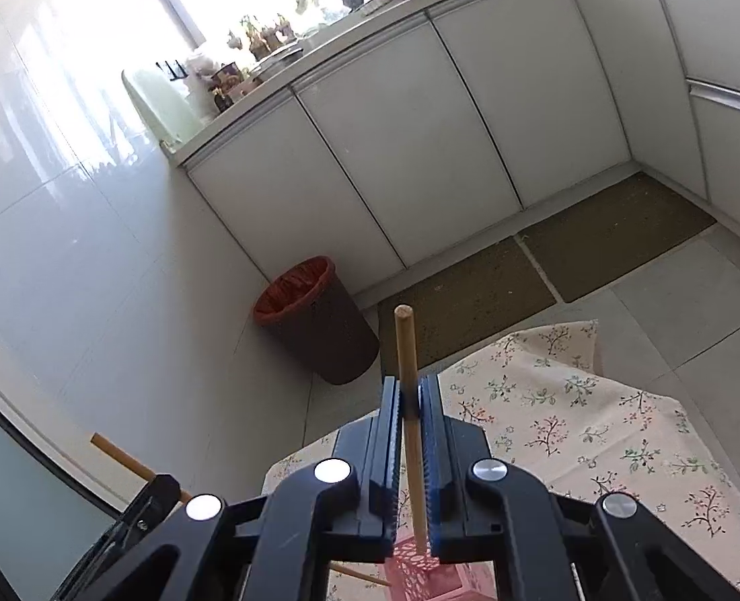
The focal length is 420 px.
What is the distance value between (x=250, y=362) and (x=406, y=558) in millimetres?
784

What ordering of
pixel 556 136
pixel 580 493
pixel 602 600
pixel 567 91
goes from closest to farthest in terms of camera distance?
pixel 602 600
pixel 580 493
pixel 567 91
pixel 556 136

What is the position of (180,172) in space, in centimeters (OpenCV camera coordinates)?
(-56.0, -36.5, 108.1)

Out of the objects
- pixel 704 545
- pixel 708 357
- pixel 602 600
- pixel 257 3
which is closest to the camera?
pixel 602 600

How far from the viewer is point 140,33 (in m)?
1.08

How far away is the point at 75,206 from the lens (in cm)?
67.4

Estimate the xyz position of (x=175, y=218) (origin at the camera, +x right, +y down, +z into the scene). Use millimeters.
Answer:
(-515, -210, 990)

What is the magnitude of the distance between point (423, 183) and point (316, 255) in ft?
1.28

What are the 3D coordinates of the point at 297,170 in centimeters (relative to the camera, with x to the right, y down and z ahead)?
(-20.6, -35.9, 110.6)

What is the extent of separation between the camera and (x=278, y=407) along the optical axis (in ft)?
3.47

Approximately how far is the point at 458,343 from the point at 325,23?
130.0 cm

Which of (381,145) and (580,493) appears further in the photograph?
(381,145)

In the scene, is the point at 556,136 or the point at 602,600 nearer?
the point at 602,600

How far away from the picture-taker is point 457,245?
1.25m

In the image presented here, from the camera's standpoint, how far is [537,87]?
3.128 ft

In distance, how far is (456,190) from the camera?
1143 millimetres

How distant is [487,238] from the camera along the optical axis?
124.2cm

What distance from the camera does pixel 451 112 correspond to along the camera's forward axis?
1.01 m

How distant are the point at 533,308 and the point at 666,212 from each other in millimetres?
493

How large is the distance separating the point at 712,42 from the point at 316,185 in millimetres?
1033

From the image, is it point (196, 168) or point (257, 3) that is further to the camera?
point (257, 3)

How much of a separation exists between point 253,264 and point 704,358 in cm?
122.2

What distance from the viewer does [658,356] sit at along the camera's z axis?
0.67 metres
